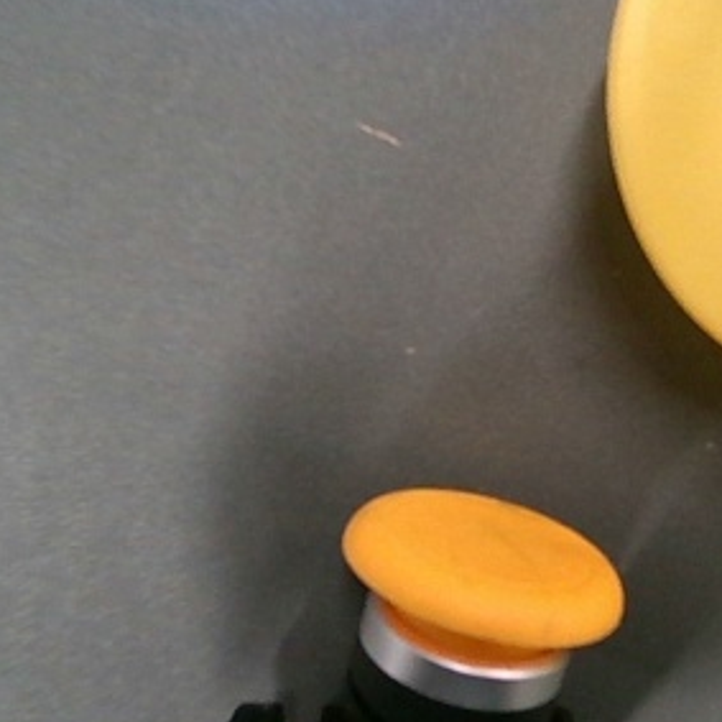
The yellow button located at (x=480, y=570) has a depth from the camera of 5 inches.
